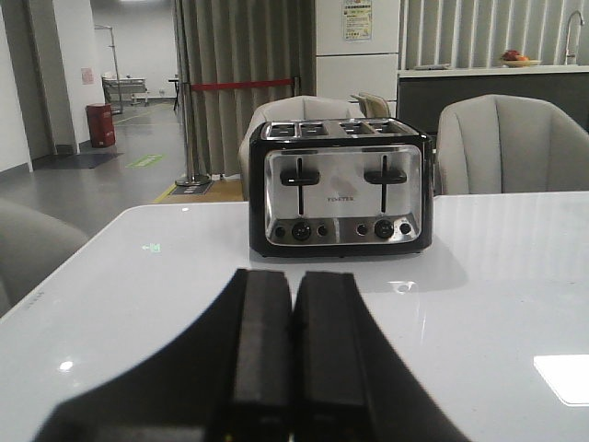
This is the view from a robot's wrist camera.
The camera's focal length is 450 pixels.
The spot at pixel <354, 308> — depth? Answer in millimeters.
98 mm
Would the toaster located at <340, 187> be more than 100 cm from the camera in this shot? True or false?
false
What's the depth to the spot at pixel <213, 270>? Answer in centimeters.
63.3 cm
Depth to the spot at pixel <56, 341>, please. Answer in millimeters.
476 mm
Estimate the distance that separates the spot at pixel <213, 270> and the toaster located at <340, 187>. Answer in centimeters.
21.2 cm
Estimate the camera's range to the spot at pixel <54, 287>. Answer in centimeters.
59.6 cm
